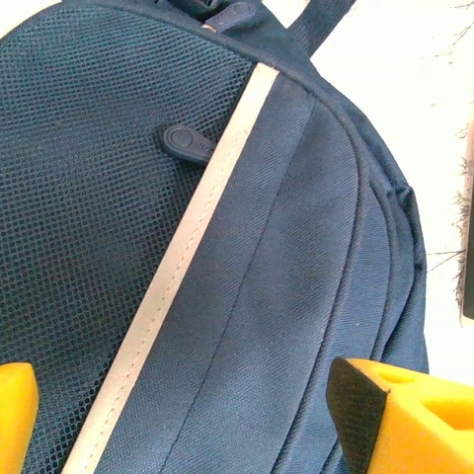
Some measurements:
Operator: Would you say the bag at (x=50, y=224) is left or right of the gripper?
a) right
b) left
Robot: b
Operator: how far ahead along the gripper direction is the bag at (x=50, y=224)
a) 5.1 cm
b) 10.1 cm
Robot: a
